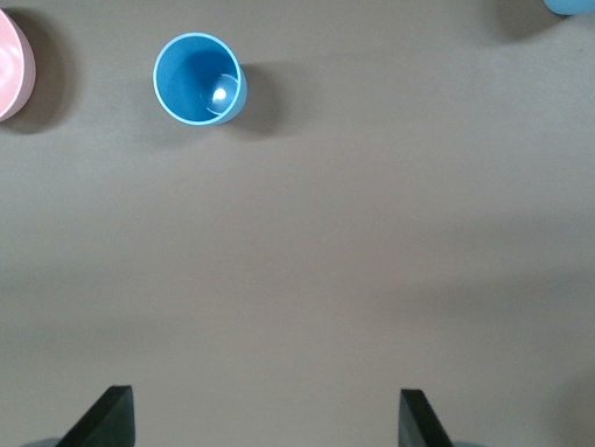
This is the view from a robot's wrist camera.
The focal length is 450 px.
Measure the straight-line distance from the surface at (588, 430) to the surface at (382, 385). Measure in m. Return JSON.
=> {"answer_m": 0.268}
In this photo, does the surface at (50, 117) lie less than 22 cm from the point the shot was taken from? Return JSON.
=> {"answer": false}
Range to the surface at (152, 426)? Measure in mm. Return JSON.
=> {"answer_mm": 583}
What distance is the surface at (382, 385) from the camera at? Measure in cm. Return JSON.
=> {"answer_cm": 55.7}
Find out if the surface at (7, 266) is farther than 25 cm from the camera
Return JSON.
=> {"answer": true}
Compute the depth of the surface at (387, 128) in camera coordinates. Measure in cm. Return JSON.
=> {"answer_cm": 50.2}
